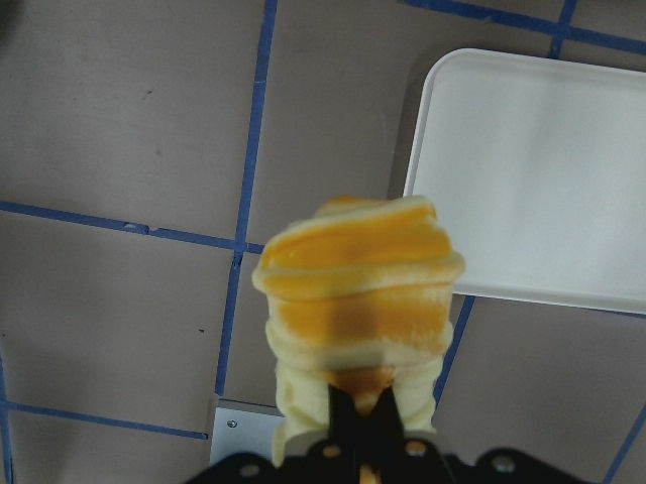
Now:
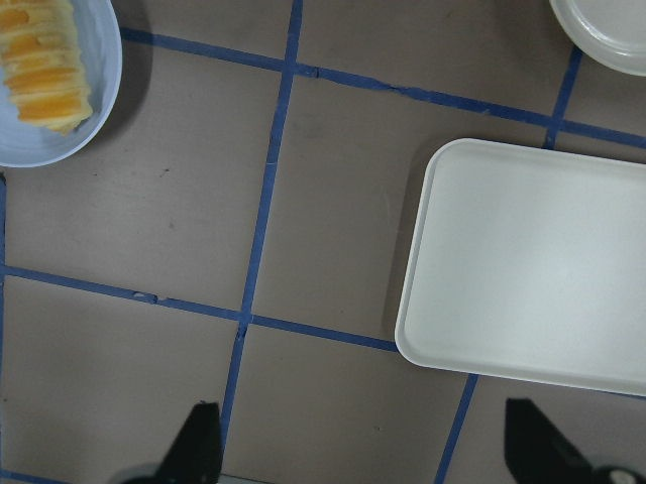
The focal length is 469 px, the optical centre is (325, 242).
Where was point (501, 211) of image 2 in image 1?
[501, 128]
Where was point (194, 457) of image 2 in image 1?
on the gripper
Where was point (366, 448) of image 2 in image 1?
hidden
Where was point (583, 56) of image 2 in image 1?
out of view
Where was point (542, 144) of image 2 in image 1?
[547, 54]
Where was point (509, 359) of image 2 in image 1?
[506, 280]
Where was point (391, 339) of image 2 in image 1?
hidden
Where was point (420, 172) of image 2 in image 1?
[418, 87]
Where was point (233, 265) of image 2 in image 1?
[225, 192]
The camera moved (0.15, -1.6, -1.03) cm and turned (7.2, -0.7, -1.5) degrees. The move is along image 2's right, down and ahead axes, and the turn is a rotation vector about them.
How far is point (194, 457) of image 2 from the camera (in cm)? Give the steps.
Same point in image 1: it moves with the camera, so can't triangulate
Depth ≈ 11.8 cm
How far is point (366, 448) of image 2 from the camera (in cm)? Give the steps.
Same point in image 1: hidden, so can't triangulate
Depth ≈ 49.8 cm
